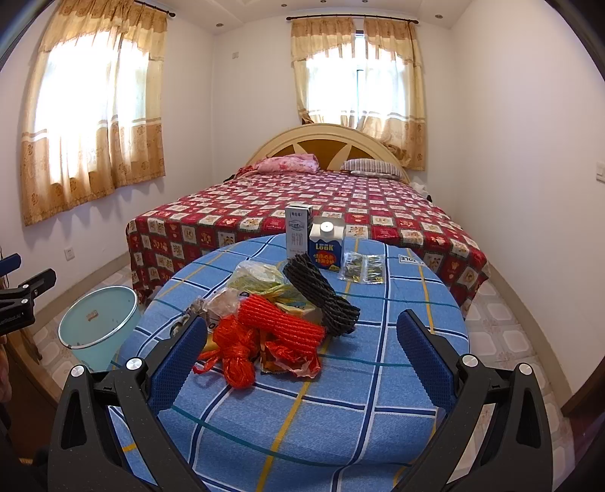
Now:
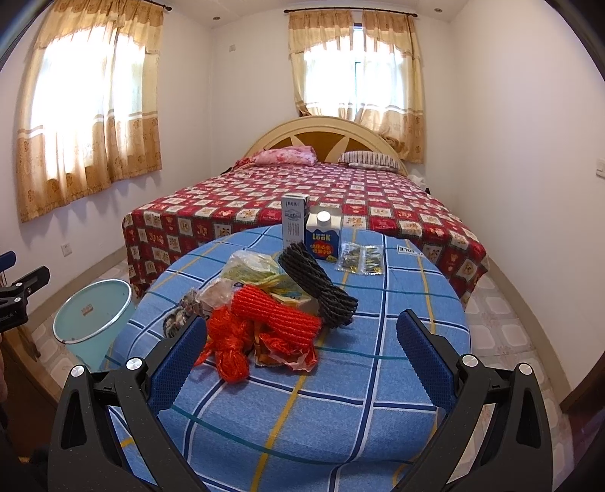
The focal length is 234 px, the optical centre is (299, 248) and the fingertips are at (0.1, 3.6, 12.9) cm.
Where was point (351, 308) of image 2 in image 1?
[353, 317]
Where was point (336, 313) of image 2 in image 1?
[339, 322]
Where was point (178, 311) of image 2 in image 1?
[185, 319]
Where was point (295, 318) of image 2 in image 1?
[299, 327]
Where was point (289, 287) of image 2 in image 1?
[293, 297]
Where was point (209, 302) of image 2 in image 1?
[216, 311]
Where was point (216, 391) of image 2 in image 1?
[223, 396]
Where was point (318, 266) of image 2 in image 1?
[321, 277]
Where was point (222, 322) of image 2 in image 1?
[229, 331]
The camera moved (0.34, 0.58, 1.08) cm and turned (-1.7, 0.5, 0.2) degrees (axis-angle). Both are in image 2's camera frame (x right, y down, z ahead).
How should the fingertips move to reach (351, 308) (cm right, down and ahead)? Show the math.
Match in image 1: (353, 317)
Lens distortion: small
With the camera's turn undone = (353, 317) rotated by (1.7, -0.5, -0.2) degrees = (351, 309)
Shift in y = 309 - 308 = 1 px, too small to triangulate
Estimated depth ~ 28.9 cm
Right of the camera ~ 6.7 cm
Down from the camera ~ 7.7 cm
Offset = (right, down, depth) - fingertips = (6.7, 7.7, 28.9) - (0.1, 3.6, 12.9) = (6.6, 4.1, 16.0) cm
Would closing now pinch that exact spot? no
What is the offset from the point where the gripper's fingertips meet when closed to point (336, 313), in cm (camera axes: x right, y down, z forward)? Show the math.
Match in image 1: (339, 322)
Lens distortion: small
With the camera's turn undone = (339, 322) rotated by (1.7, -0.5, -0.2) degrees = (337, 314)
Shift in x = 337 - 336 = 1 px, too small to triangulate
Estimated depth ~ 28.1 cm
Right of the camera ~ 4.7 cm
Down from the camera ~ 8.1 cm
Offset = (right, down, depth) - fingertips = (4.7, 8.1, 28.1) - (0.1, 3.6, 12.9) = (4.6, 4.5, 15.2) cm
Would closing now pinch that exact spot? no
